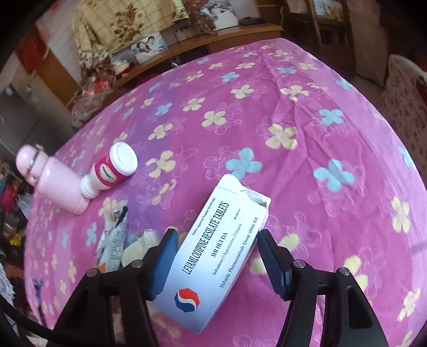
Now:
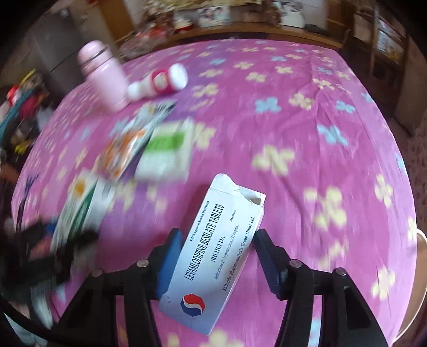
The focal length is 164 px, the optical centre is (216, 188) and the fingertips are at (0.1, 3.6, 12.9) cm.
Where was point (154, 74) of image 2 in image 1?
[97, 166]
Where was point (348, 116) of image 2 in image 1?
[340, 129]
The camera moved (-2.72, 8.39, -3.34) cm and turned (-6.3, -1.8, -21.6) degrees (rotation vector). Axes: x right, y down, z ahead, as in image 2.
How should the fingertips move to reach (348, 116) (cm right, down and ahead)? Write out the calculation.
In image 1: (340, 129)
Lens distortion: too large to triangulate
Depth: about 17.0 cm
Right of the camera: about 19.9 cm
Down from the camera: about -10.9 cm
Offset = (right, down, depth) - fingertips = (19.9, -10.9, 17.0) - (0.1, 3.6, 12.9) = (19.8, -14.5, 4.1) cm
Between the fingers? no
